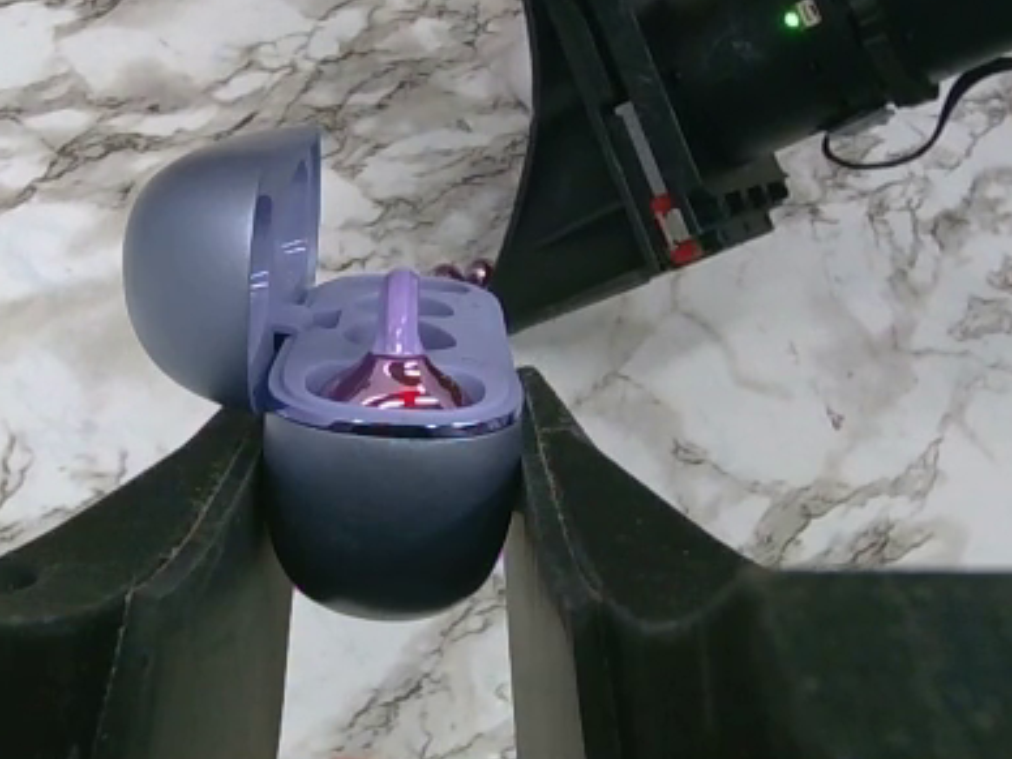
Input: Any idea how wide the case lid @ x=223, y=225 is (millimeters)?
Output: About 26 millimeters, judging by the image.
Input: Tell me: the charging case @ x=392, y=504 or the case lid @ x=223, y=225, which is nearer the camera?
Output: The charging case.
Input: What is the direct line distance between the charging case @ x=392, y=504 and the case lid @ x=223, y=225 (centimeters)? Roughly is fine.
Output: The distance is about 5 centimeters.
